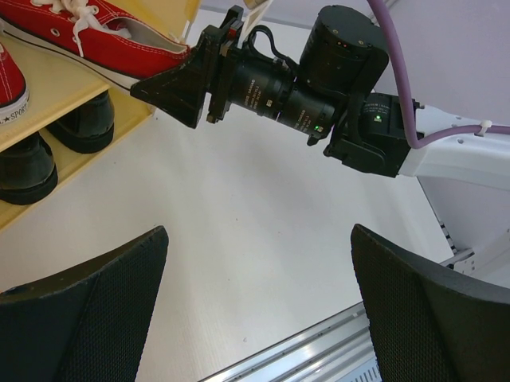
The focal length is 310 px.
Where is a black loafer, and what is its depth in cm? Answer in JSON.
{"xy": [84, 130], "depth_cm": 41.6}
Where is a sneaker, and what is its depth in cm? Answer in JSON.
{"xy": [13, 85], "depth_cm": 26.9}
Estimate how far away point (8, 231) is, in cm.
38.2
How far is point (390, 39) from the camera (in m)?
0.241
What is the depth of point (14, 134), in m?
0.278
